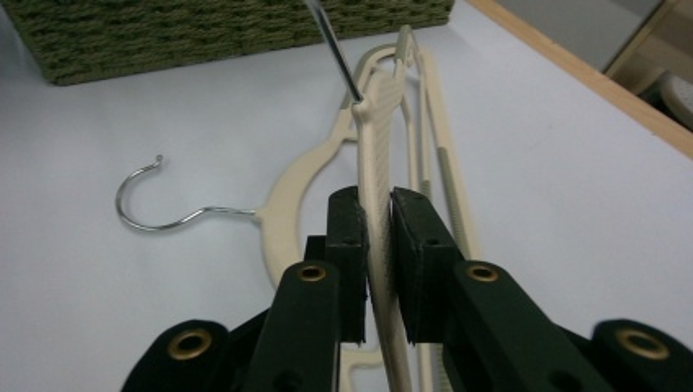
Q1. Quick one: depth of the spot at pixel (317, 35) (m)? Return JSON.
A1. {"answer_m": 0.320}

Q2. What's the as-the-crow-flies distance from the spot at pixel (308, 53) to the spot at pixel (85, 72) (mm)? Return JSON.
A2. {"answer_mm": 169}

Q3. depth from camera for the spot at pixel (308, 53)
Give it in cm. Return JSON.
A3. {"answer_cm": 31.6}

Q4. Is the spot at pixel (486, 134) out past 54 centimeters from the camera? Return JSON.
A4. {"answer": false}

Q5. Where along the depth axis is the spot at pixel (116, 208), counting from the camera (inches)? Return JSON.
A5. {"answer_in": 7.6}

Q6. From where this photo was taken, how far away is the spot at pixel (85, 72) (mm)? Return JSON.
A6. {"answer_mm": 247}

